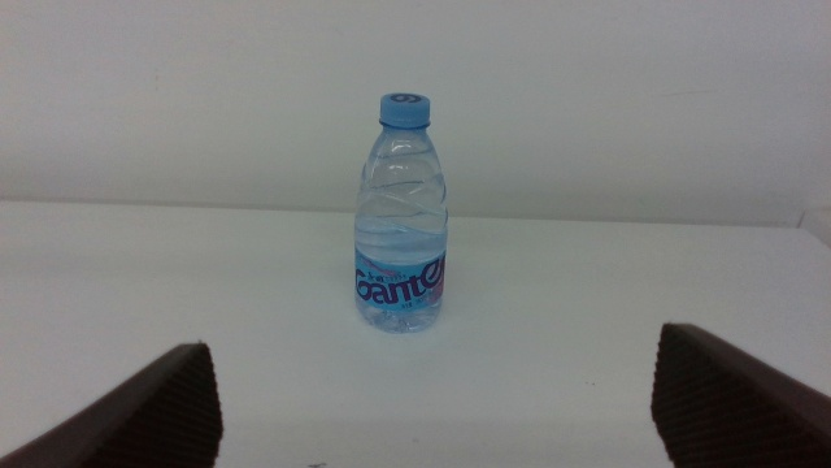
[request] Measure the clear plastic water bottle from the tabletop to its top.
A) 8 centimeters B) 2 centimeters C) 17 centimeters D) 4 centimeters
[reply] C)
